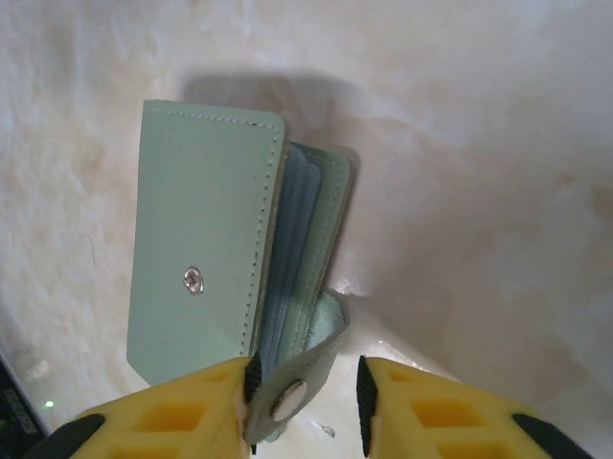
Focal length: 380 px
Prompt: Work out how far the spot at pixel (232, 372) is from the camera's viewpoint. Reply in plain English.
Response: The z-distance from the camera to the spot at pixel (232, 372) is 8cm.

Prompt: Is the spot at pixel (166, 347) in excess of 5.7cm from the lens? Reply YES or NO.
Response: YES

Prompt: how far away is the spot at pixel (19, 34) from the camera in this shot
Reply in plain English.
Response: The distance from the camera to the spot at pixel (19, 34) is 21cm.

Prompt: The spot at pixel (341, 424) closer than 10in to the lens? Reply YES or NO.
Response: YES

